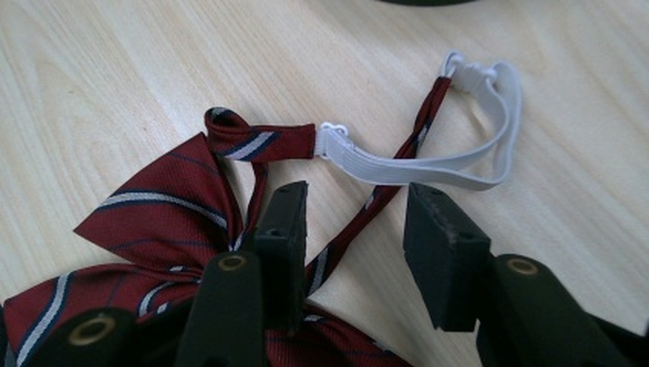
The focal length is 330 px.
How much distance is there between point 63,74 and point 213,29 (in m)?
0.076

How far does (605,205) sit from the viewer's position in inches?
4.70

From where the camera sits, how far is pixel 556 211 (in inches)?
4.77

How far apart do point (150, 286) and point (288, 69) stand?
103 millimetres

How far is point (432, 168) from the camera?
10.1 cm

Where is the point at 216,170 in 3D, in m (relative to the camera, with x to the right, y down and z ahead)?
(-0.042, -0.005, 0.131)

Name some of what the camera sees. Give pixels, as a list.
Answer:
- dark red striped bow tie (164, 202)

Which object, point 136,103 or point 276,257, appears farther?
point 136,103

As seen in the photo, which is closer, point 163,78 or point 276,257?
point 276,257

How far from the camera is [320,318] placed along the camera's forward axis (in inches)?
4.72

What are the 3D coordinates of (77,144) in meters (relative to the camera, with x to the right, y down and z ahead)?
(-0.112, -0.018, 0.150)

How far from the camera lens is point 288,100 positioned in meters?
0.139

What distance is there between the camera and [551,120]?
0.411ft

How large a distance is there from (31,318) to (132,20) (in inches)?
5.33

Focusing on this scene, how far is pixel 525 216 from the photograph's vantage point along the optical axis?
12.2 centimetres

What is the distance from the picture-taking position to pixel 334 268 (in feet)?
0.407

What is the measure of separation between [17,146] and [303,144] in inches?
5.44

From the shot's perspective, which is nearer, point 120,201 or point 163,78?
point 120,201
